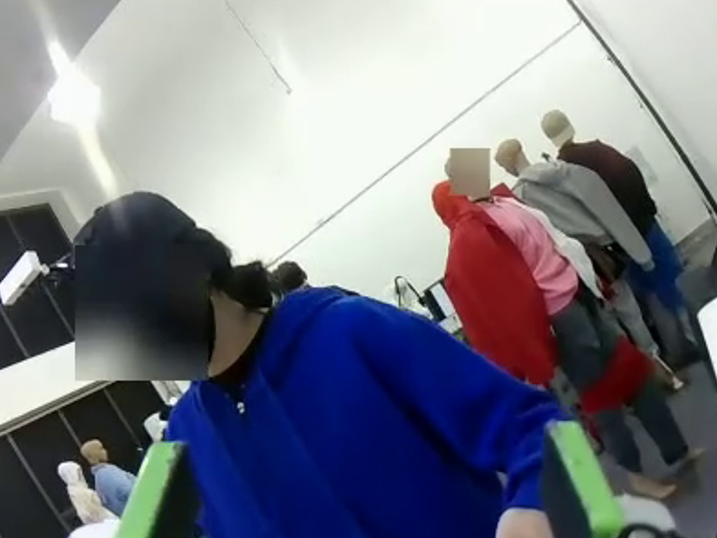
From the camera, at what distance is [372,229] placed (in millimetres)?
4874

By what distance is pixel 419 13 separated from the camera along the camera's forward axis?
14.243 ft

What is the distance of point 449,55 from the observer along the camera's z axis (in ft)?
14.248

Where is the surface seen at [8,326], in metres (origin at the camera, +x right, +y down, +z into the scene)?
(-3.474, 0.591, 5.893)

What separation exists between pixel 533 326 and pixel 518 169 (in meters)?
1.139

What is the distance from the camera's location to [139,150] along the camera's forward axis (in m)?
5.534

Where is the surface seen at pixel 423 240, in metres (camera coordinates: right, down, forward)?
(0.469, -0.203, 4.733)

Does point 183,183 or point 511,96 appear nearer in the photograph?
point 511,96

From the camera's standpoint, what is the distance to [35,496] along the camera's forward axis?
5888 millimetres

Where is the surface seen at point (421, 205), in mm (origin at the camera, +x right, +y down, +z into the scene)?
(453, -450, 4684)

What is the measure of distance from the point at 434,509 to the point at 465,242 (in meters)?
1.606

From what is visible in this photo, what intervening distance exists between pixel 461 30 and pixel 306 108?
131.4 centimetres

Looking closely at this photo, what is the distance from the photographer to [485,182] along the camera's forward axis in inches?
100.97

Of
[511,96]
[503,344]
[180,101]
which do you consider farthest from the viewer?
[180,101]

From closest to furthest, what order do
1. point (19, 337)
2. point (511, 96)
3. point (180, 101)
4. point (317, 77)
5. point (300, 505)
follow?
point (300, 505)
point (511, 96)
point (317, 77)
point (180, 101)
point (19, 337)

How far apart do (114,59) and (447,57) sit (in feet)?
9.856

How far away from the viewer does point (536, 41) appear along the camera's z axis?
409.2 centimetres

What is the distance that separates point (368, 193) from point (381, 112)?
1.964 ft

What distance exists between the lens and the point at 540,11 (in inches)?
158.84

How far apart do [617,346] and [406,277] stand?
2.663 meters

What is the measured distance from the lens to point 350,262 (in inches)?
197.23

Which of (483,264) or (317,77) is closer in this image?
(483,264)
